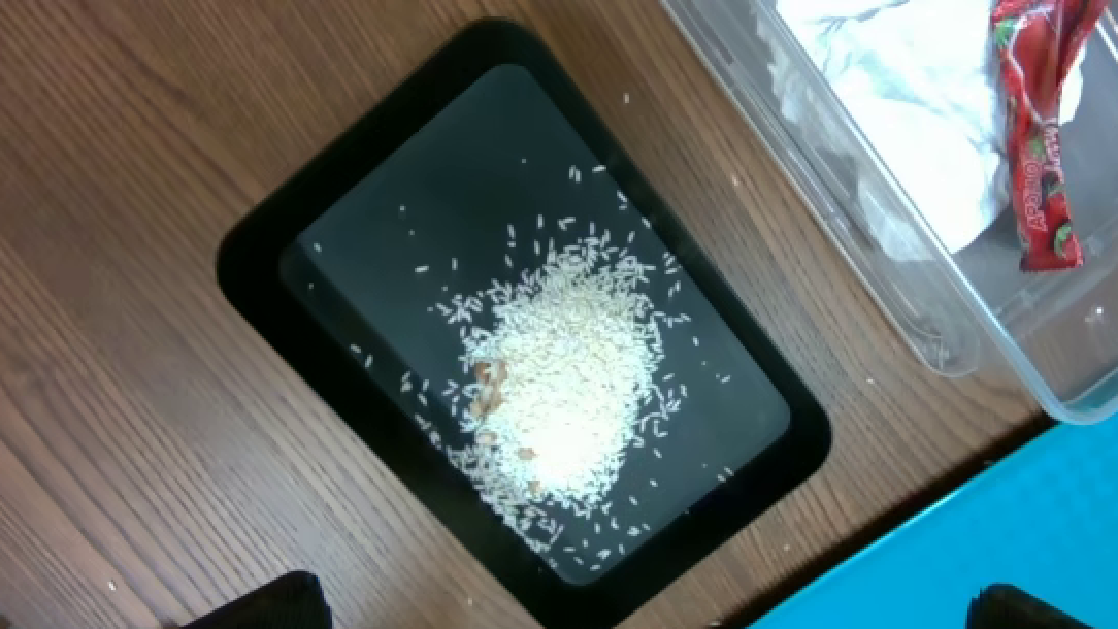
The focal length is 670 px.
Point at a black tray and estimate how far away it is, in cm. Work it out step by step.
Position in the image: (446, 174)
Edges: (351, 132), (710, 550)
Apparent span = sqrt((710 - 351)**2 + (550 - 132)**2) = 551 px
Real span ~ 29.5 cm
Distance = focal length * real span / apparent span = 670 * 29.5 / 551 = 35.9 cm
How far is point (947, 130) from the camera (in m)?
0.329
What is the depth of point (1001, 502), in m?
0.404
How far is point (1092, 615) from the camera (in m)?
0.426
